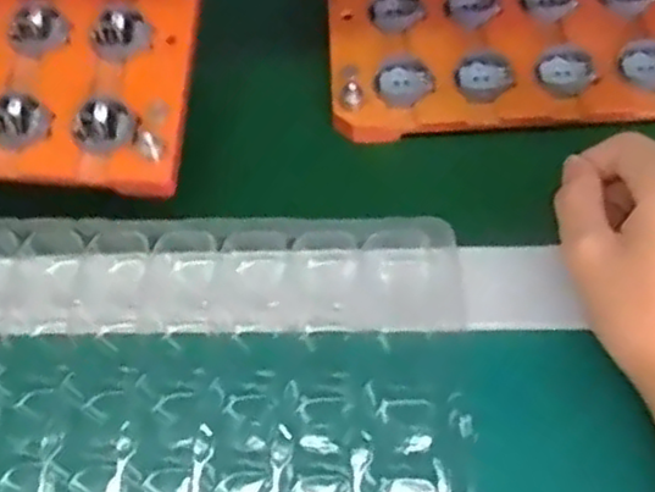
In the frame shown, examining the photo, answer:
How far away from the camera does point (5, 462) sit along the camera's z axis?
1.174 ft

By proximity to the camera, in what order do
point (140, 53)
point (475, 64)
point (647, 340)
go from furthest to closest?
point (475, 64), point (140, 53), point (647, 340)

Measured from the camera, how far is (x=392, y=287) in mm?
387

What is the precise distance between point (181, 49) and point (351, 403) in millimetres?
185

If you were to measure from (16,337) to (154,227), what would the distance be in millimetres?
82

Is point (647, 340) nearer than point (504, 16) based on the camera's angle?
Yes

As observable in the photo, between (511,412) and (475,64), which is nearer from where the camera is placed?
(511,412)

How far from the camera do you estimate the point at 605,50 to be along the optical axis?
0.440 meters

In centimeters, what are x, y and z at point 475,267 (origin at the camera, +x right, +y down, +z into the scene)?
(6.7, 1.0, 39.2)

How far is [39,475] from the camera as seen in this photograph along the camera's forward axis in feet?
1.167

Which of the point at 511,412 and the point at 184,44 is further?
the point at 184,44

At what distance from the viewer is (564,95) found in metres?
0.430

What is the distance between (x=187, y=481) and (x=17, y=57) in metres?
0.213

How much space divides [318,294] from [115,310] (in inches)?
3.71

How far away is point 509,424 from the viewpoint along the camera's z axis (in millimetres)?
345

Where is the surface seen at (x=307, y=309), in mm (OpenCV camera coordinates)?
(-9, 29, 385)

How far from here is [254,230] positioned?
37.8 cm

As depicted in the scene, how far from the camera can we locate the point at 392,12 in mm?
460

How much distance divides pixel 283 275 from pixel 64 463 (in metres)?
0.126

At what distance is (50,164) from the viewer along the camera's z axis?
380 mm

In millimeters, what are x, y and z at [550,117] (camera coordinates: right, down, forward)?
(110, -63, 427)

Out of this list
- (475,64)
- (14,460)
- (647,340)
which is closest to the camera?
(647,340)

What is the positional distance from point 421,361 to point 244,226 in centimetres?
9.7
